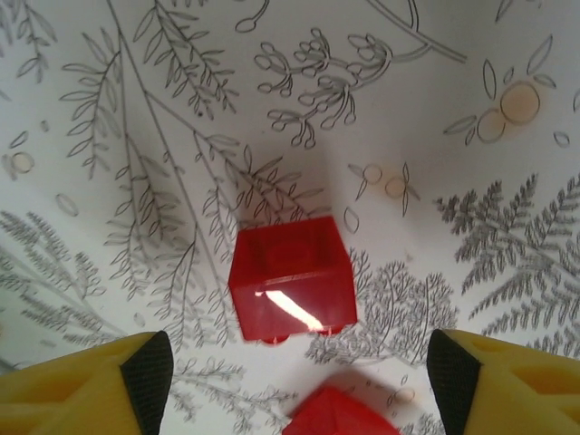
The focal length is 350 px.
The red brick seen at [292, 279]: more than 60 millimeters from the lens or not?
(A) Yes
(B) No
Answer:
(A) Yes
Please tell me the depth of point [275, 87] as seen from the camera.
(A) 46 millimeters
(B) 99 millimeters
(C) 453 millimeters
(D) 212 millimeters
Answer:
(B) 99 millimeters
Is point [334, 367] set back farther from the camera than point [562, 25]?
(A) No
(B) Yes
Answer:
(B) Yes
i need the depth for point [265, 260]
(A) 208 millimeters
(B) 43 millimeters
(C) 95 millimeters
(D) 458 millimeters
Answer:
(C) 95 millimeters
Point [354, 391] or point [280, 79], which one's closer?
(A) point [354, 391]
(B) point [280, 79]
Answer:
(B) point [280, 79]
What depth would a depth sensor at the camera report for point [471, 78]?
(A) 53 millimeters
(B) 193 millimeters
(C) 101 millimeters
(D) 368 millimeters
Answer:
(C) 101 millimeters
